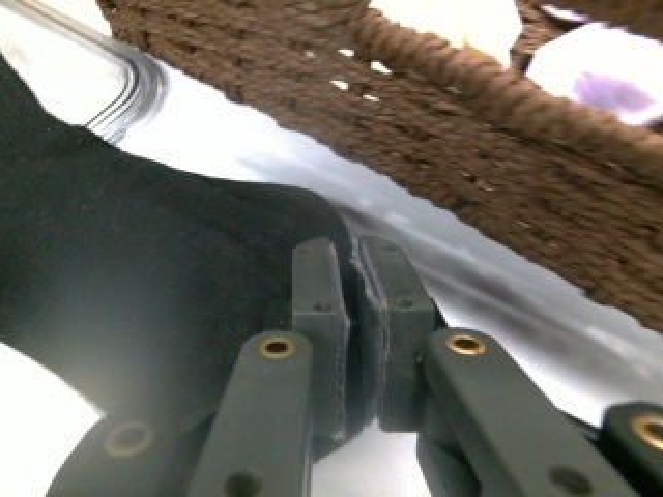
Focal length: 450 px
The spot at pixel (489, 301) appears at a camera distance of 0.15 m.
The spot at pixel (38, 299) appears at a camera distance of 0.12 m.
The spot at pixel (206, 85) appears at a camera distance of 0.19 m.
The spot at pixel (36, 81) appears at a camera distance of 0.19 m.
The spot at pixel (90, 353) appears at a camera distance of 0.11 m.
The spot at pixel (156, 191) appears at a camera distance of 0.14 m.
